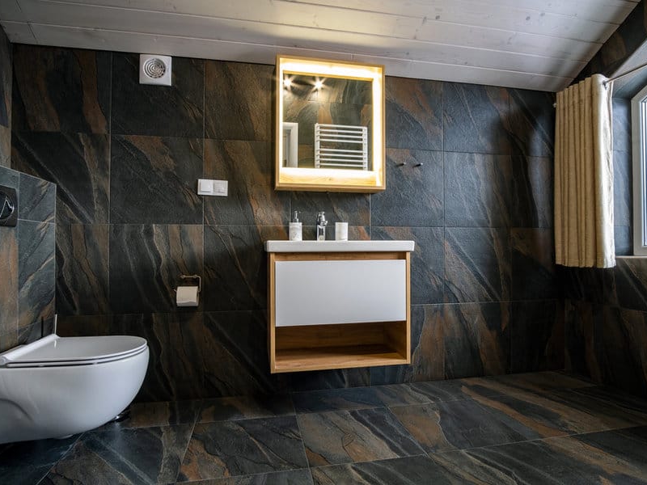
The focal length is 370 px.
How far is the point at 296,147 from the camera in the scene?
2.13m

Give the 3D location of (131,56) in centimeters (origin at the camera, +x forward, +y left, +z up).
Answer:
(208, 106, 103)

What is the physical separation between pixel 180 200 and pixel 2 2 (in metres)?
1.22

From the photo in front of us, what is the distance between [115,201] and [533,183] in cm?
262

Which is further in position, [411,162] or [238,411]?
[411,162]

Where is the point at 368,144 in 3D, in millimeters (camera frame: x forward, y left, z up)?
(2197, -270, 587)

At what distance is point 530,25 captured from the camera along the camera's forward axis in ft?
6.89

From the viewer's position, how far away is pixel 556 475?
4.35 ft

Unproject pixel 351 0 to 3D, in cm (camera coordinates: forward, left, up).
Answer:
(192, -15, 126)

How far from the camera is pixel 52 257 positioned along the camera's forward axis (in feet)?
6.46

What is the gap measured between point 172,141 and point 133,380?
126 cm

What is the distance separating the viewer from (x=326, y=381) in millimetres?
2192

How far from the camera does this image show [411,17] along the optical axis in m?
2.01

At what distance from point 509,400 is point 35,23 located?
3.17m

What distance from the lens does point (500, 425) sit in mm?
1700

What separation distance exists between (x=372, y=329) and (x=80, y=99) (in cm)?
209

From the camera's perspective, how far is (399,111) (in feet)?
7.64

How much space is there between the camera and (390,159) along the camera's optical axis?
7.58 feet

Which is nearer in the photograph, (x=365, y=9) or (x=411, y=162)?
(x=365, y=9)

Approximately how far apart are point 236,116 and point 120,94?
0.63 meters
